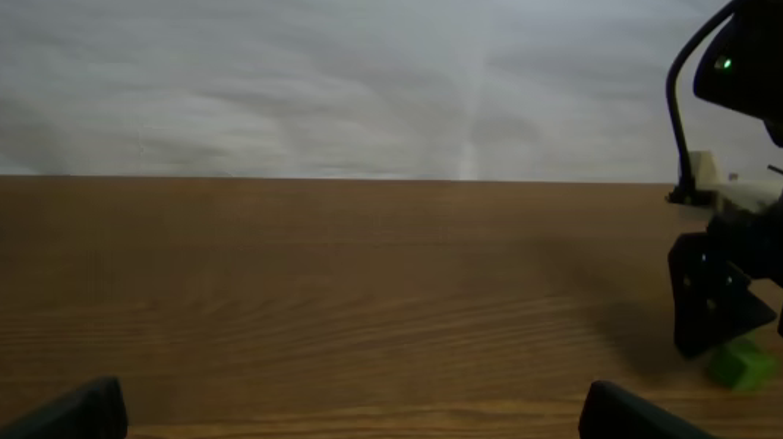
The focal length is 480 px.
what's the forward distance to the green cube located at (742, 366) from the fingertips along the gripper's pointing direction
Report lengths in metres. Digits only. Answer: 0.215
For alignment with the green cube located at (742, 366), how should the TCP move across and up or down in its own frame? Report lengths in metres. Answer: right by 0.280, then down by 0.169
